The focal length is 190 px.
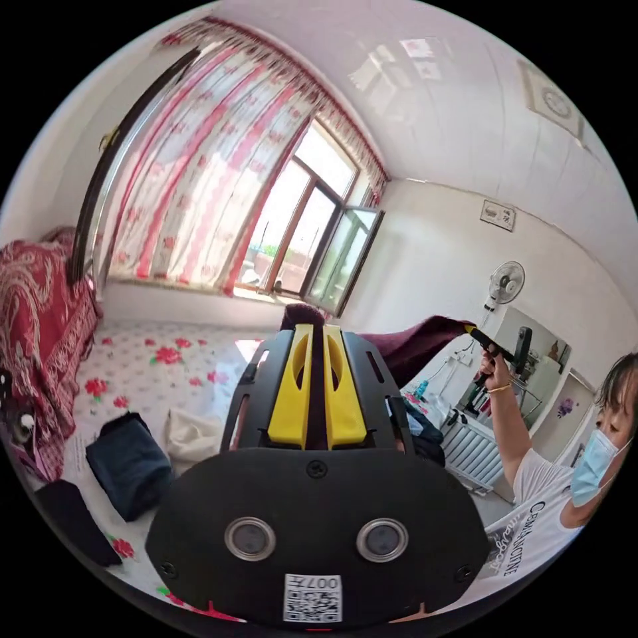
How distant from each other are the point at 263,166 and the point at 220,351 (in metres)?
1.485

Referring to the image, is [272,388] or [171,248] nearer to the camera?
[272,388]

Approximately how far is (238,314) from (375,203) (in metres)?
2.242

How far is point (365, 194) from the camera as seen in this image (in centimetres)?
202.9

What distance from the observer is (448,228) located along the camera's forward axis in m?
1.698

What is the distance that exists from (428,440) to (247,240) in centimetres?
188.2

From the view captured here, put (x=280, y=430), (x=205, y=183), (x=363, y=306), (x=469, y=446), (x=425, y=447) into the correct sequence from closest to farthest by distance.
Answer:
(x=280, y=430)
(x=425, y=447)
(x=205, y=183)
(x=469, y=446)
(x=363, y=306)

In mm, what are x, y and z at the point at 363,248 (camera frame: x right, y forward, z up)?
(484, 2035, 897)

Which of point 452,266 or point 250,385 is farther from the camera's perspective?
point 452,266

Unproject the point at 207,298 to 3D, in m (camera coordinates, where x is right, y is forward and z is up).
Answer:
(-0.936, 1.346, 0.222)

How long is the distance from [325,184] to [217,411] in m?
2.294

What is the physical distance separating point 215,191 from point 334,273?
5.418ft

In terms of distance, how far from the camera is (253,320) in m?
1.772

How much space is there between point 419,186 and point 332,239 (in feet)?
4.688

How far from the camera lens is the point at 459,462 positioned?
51.12 inches

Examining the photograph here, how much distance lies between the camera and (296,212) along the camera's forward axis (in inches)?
67.66

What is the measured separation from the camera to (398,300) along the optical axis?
6.753ft

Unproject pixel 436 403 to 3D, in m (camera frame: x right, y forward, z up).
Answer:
(1.202, 1.619, -0.817)

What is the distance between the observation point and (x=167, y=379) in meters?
0.777

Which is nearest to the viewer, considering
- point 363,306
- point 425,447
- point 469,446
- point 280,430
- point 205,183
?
point 280,430

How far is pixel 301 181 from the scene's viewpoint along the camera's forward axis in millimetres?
1566

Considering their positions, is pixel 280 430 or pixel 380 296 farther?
pixel 380 296

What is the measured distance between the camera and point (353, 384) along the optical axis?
0.082 metres
